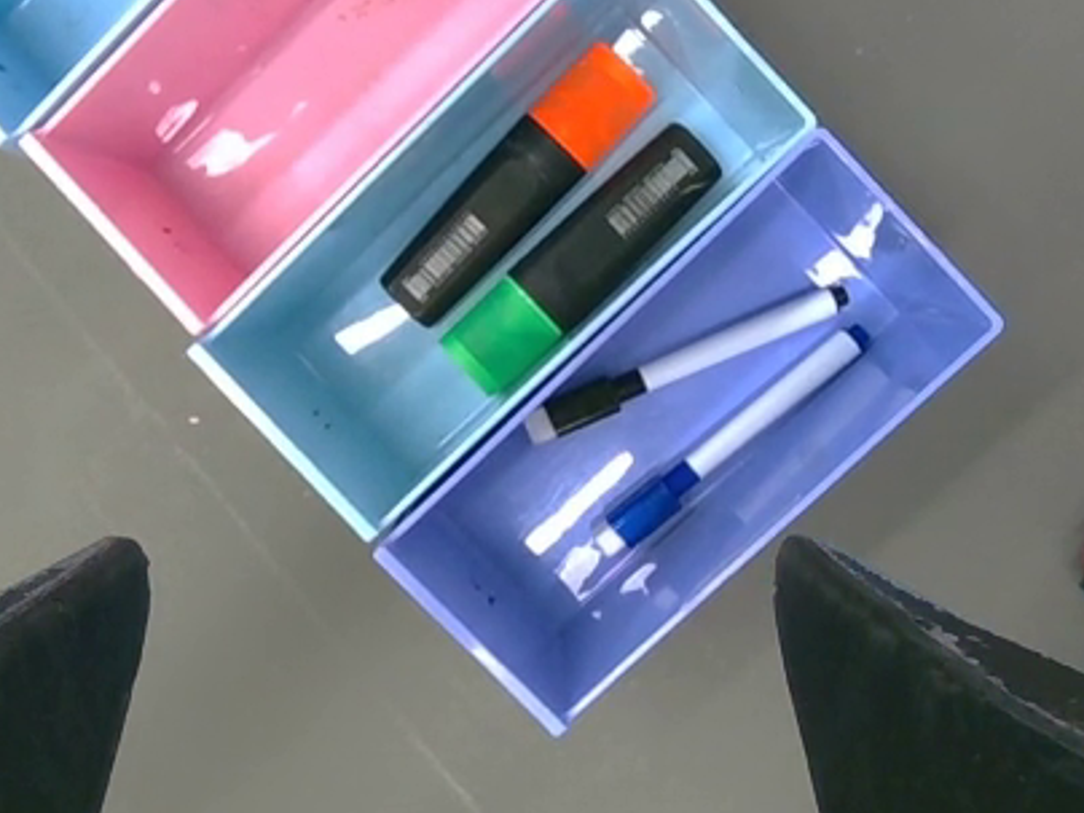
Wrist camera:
Question: Checking: how far is the orange-capped at 602,97 from my camera right now? Round it. Spell it out.
Answer: Thirty-three centimetres

Question: Can I get the width of the orange-capped at 602,97? Round it. Spell it out.
Answer: Three centimetres

